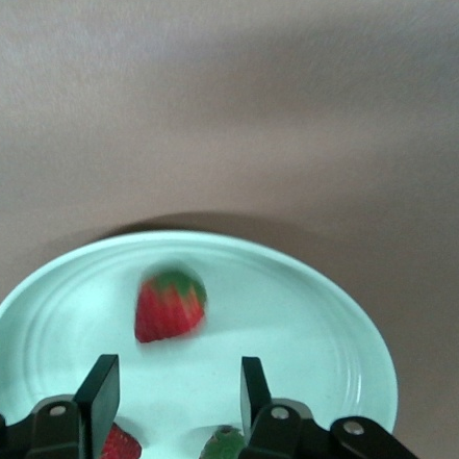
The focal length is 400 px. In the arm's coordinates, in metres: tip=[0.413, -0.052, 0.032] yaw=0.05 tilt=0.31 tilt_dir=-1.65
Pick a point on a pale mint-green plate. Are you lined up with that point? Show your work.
Pale mint-green plate: pixel (276, 310)
Going straight down, the gripper lands at: (185, 338)
Gap right in the picture ≈ 0.044 m
Gap up in the picture ≈ 0.015 m
Picture right, in the arm's axes = (cos(yaw), sin(yaw)) = (cos(0.05), sin(0.05)) = (0.999, 0.050)
Picture up, in the arm's axes = (-sin(yaw), cos(yaw)) = (-0.050, 0.999)
Move = gap right · picture right + gap up · picture up = 0.044 · (0.999, 0.050) + 0.015 · (-0.050, 0.999) = (0.043, 0.017) m
Target = tip + move = (0.413, -0.052) + (0.043, 0.017) = (0.456, -0.035) m
Distance to move = √(0.043² + 0.017²) = 0.046 m
Lined up (within 0.02 m)? 0.046 ≥ 0.02, so no
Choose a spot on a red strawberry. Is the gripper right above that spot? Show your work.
Red strawberry: pixel (172, 297)
Going straight down, the gripper lands at: (185, 338)
Gap right in the picture ≈ -0.005 m
Gap up in the picture ≈ 0.024 m
Picture right, in the arm's axes = (cos(yaw), sin(yaw)) = (cos(0.05), sin(0.05)) = (0.999, 0.050)
Picture up, in the arm's axes = (-sin(yaw), cos(yaw)) = (-0.050, 0.999)
Move = gap right · picture right + gap up · picture up = -0.005 · (0.999, 0.050) + 0.024 · (-0.050, 0.999) = (-0.006, 0.024) m
Target = tip + move = (0.413, -0.052) + (-0.006, 0.024) = (0.407, -0.028) m
Distance to move = √((-0.006)² + 0.024²) = 0.025 m
Lined up (within 0.02 m)? 0.025 ≥ 0.02, so no
